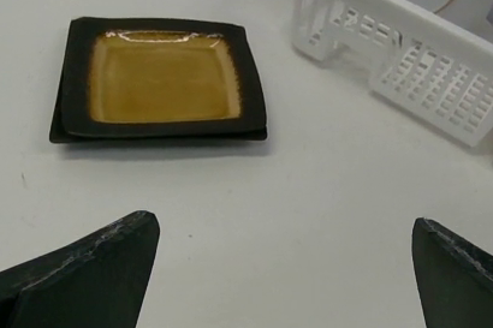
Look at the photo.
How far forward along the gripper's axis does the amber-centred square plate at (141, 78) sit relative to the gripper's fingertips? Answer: ~32.3 centimetres
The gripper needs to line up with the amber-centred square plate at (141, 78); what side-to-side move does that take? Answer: 17.1 centimetres left
